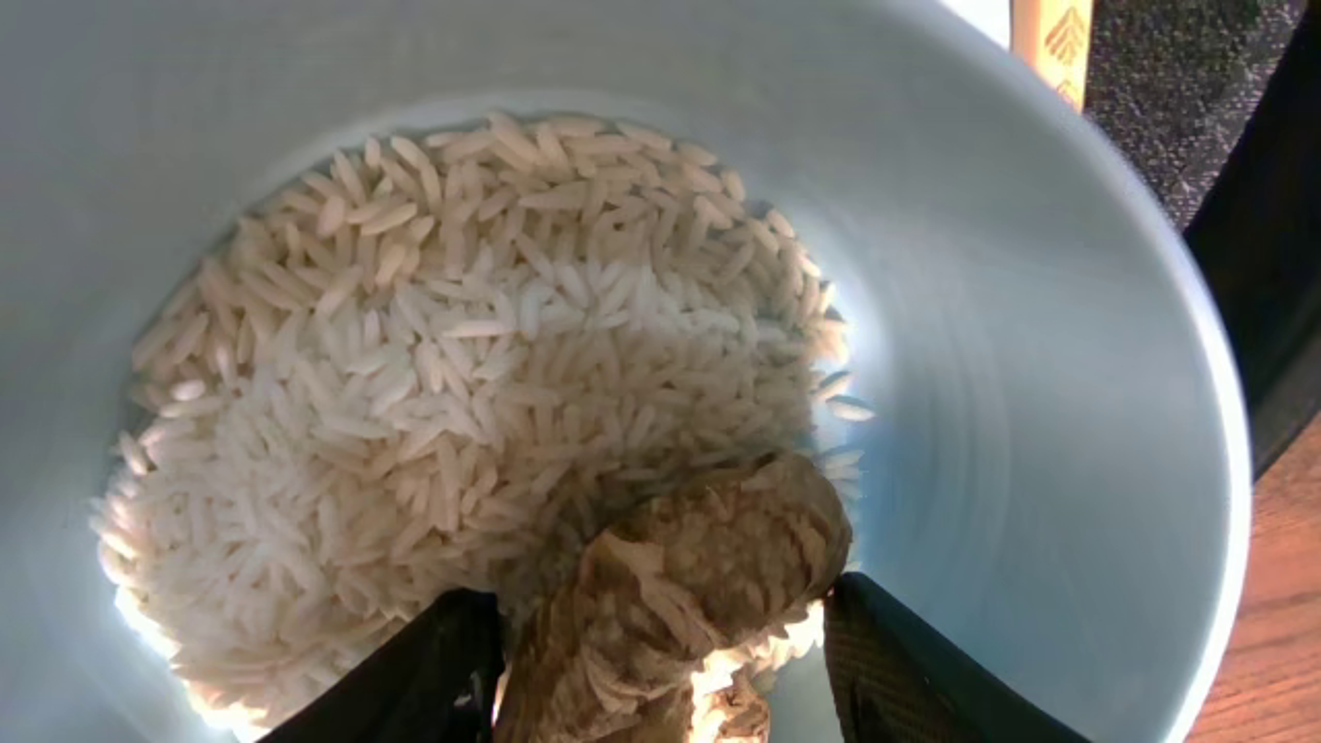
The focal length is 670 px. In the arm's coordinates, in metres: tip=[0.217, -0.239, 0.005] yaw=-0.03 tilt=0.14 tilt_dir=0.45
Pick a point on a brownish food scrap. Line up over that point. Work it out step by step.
Brownish food scrap: pixel (727, 550)
Spot straight below the gripper: (659, 610)
Error right in the image ≈ 0.008 m
Error up in the image ≈ 0.016 m
Image right, in the arm's axes = (cos(yaw), sin(yaw)) = (cos(-0.03), sin(-0.03)) = (1.000, -0.030)
Image up, in the arm's axes = (-sin(yaw), cos(yaw)) = (0.030, 1.000)
Move = error right × image right + error up × image up = 0.008 × (1.000, -0.030) + 0.016 × (0.030, 1.000) = (0.008, 0.016) m
New position = tip + move = (0.217, -0.239) + (0.008, 0.016) = (0.225, -0.223) m
Distance to move = √(0.008² + 0.016²) = 0.018 m
Already lined up (within 0.02 m)? 0.018 < 0.02, so yes
